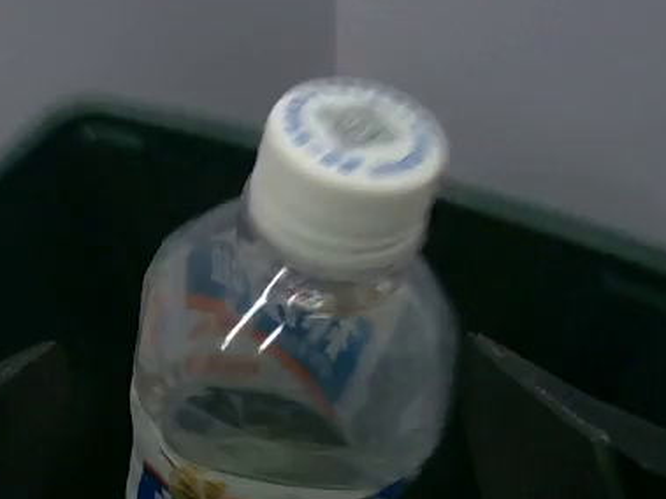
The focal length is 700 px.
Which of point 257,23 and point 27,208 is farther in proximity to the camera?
point 257,23

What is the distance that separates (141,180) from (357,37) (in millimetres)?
182

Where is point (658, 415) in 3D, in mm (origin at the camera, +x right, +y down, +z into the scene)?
(128, 66, 280)

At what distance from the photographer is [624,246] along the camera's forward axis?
0.968 feet

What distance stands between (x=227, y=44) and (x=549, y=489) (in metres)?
0.39

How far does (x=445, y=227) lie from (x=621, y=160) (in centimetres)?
8.0

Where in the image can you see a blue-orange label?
(294,359)

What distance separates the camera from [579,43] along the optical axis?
11.92 inches

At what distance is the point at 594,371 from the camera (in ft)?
1.07

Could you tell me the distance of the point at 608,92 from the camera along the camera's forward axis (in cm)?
30.0

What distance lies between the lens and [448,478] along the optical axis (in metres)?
0.39

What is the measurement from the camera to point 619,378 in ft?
1.04

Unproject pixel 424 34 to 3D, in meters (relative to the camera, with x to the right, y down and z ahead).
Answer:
(0.051, -0.120, 0.395)

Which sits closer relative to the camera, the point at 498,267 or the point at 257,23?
the point at 498,267

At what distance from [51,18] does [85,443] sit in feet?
0.77

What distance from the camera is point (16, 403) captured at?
0.395ft

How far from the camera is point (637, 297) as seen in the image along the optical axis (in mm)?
297
